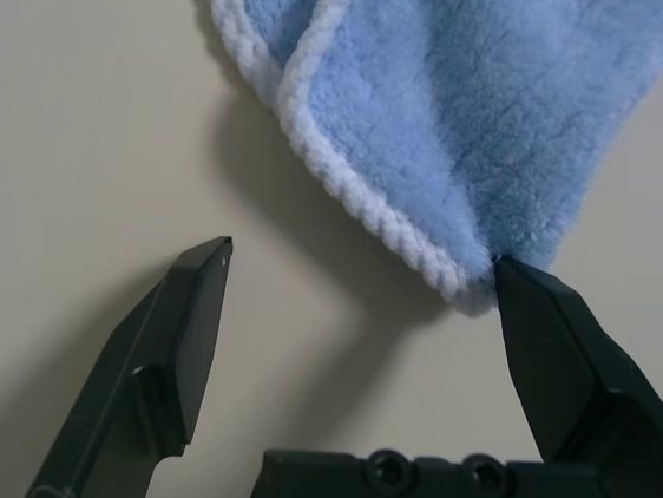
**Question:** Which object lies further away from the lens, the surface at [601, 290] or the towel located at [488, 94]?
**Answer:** The surface at [601, 290]

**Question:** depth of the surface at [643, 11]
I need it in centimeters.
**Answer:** 14.3 centimeters

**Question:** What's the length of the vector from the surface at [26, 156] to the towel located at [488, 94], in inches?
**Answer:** 5.0 inches

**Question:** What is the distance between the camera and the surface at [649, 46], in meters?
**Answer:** 0.143 meters

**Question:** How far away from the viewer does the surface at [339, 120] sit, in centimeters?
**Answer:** 12.5 centimeters

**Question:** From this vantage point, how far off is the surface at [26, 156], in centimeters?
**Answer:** 11.6 centimeters

